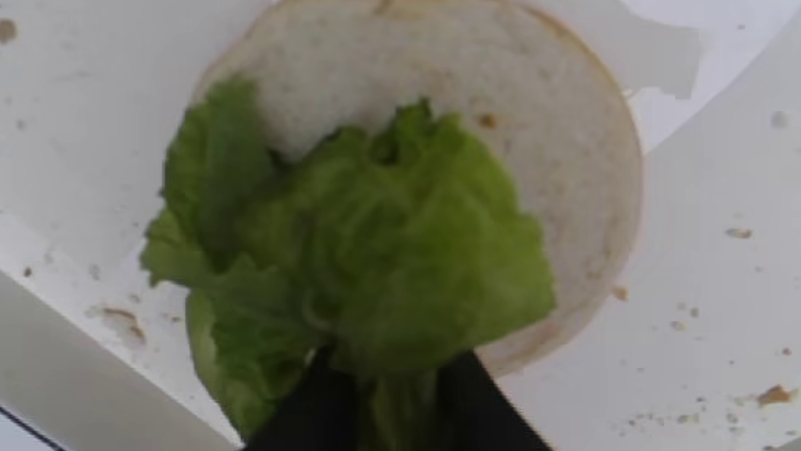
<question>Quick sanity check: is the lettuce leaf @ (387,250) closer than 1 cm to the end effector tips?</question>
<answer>No.</answer>
